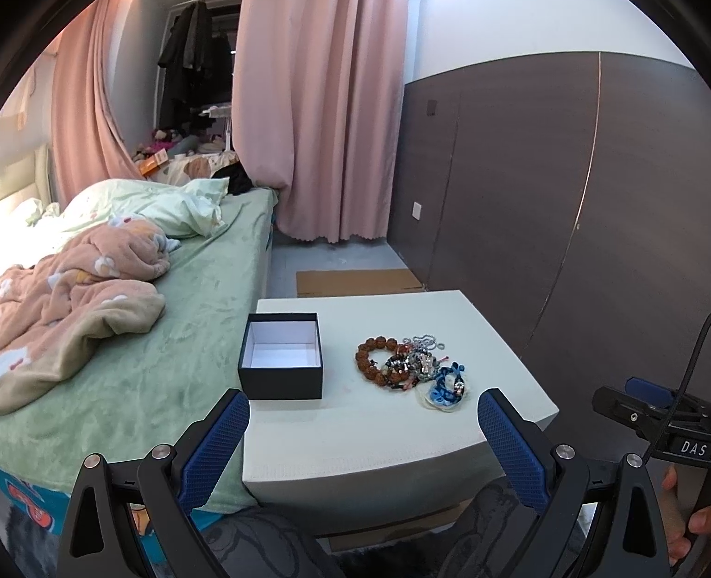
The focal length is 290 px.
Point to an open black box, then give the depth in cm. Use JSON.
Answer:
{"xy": [282, 355], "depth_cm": 41.1}

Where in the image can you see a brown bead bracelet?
(368,363)

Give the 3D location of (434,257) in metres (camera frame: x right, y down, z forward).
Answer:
(0.407, -0.166, 1.434)

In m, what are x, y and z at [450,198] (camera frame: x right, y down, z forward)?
(0.442, -0.430, 1.235)

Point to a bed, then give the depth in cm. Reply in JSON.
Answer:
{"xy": [142, 339], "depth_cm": 39.6}

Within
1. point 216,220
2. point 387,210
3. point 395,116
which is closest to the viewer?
point 216,220

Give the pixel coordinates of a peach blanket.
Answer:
(68, 302)

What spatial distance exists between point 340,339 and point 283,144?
1.450 m

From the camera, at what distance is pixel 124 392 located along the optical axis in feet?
0.977

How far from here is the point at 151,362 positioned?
1.180ft

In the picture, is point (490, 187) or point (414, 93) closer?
point (490, 187)

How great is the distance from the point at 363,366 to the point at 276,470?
0.193 metres

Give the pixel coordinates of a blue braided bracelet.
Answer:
[445, 391]

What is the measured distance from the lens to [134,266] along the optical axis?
0.464 m

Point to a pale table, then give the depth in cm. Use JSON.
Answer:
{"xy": [387, 441], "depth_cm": 30.0}

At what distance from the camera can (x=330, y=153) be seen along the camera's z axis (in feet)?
5.259

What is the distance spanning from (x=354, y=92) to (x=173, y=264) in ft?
4.721

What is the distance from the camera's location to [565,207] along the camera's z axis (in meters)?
0.625

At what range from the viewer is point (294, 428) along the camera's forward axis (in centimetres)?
30.8

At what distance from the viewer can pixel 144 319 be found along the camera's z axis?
0.397m

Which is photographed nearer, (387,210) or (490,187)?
(490,187)

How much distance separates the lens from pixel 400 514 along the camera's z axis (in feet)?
1.358

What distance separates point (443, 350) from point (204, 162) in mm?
1836
